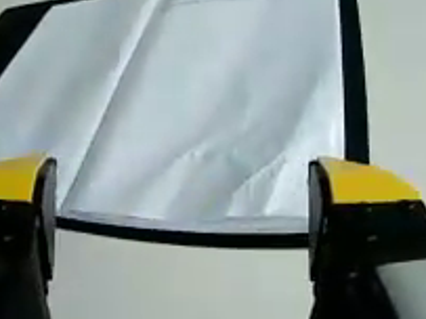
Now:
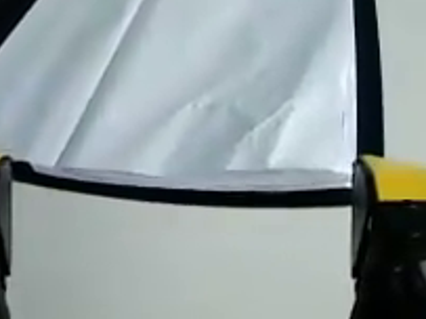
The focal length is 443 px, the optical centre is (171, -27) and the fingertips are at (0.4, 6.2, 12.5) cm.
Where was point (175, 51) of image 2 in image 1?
[171, 98]
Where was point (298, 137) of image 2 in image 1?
[292, 187]
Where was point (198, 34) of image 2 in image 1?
[193, 81]
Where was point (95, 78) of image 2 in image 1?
[93, 123]
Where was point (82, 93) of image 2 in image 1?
[82, 138]
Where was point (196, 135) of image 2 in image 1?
[194, 182]
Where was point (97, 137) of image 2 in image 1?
[99, 182]
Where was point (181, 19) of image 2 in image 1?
[176, 65]
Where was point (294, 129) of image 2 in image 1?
[288, 179]
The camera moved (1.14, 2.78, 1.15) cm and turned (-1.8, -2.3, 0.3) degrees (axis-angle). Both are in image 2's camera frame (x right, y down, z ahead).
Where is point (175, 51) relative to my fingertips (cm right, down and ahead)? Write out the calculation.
Match in image 1: (171, 98)
Lens distortion: too large to triangulate
Depth by eye ≈ 32.8 cm
Right of the camera = (x - centre x) · depth / focal length = (175 - 171) · 32.8 / 443 = 0.3 cm
Down from the camera = (y - centre y) · depth / focal length = (51 - (-27)) · 32.8 / 443 = 5.8 cm
Offset = (right, down, depth) - fingertips = (0.3, 5.8, 32.8) - (0.4, 6.2, 12.5) = (-0.1, -0.4, 20.3) cm
Between the fingers? no
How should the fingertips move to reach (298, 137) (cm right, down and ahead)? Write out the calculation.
Match in image 1: (292, 187)
Lens distortion: too large to triangulate
Depth by eye ≈ 21.2 cm
Right of the camera ≈ 6.6 cm
Down from the camera ≈ 8.5 cm
Offset = (right, down, depth) - fingertips = (6.6, 8.5, 21.2) - (0.4, 6.2, 12.5) = (6.2, 2.3, 8.7) cm
Between the fingers? no
